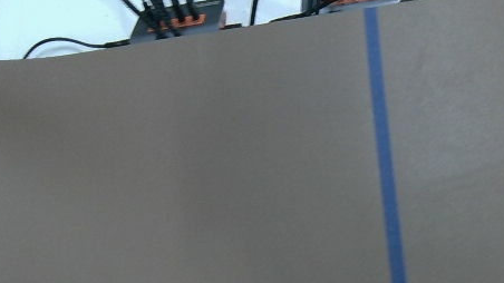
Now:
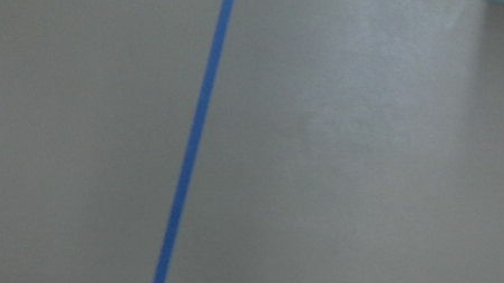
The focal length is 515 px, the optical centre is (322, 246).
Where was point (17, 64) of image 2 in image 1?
[170, 202]
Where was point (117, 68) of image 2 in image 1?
[283, 172]
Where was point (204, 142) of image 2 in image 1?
[412, 225]
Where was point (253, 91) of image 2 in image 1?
[451, 147]
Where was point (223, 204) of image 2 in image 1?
out of view
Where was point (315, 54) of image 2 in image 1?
out of view
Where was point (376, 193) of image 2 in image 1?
out of view
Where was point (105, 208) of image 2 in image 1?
out of view
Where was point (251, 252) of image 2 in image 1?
out of view
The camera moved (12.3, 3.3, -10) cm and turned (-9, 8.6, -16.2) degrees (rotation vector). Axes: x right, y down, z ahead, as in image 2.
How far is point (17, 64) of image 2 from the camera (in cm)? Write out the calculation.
Same point in image 1: (170, 202)
Lens distortion: small
With the camera's turn undone = (170, 202) rotated by (9, -8.6, 16.2) degrees = (108, 58)
Shift in x = 108 − 17 = 91 px
Pixels from centre = 108 − 322 = -214 px
Depth = (focal length × move right − pixels from centre × move ahead) / shift = (515 × 12.3 − (-214) × (-10)) / 91 = (6334.5 − 2140) / 91 = 4194.5 / 91 = 46.1 cm
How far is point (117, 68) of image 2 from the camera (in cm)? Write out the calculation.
Same point in image 1: (283, 172)
Lens distortion: small
With the camera's turn undone = (283, 172) rotated by (9, -8.6, 16.2) degrees = (237, 66)
Shift in x = 237 − 117 = 120 px
Pixels from centre = 237 − 322 = -85 px
Depth = (focal length × move right − pixels from centre × move ahead) / shift = (515 × 12.3 − (-85) × (-10)) / 120 = (6334.5 − 850) / 120 = 5484.5 / 120 = 45.7 cm
